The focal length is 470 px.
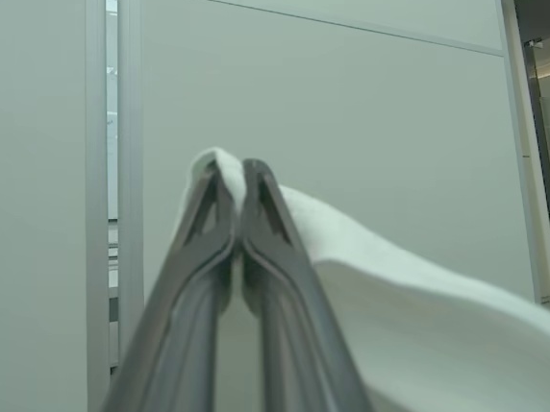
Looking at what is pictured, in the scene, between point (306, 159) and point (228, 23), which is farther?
point (306, 159)

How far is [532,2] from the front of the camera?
3.881 meters

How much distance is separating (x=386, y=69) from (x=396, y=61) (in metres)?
0.040

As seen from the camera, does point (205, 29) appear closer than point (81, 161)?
No

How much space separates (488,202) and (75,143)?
943 mm

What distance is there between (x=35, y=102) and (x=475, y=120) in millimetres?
982

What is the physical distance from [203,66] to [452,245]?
2.205ft

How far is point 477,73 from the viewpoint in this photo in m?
1.172

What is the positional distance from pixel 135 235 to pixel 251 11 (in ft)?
1.500

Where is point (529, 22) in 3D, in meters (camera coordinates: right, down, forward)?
(2.105, -1.526, 3.912)

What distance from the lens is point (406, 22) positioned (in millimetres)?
1045

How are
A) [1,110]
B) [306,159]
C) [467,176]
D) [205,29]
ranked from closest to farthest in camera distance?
[1,110], [205,29], [306,159], [467,176]

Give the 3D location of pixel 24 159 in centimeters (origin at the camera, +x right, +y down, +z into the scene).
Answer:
(-34.5, -6.2, 60.7)

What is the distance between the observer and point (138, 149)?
698 millimetres

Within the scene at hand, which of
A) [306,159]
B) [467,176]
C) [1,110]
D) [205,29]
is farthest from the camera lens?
[467,176]

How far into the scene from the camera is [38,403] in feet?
1.998

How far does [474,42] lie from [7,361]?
1.193 m

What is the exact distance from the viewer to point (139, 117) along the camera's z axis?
2.301 ft

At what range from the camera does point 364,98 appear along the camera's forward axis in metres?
0.964

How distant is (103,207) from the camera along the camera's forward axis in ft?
2.182

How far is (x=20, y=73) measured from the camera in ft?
1.985

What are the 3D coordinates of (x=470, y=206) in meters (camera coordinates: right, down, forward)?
(0.443, -0.005, 1.121)

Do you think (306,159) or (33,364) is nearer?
(33,364)
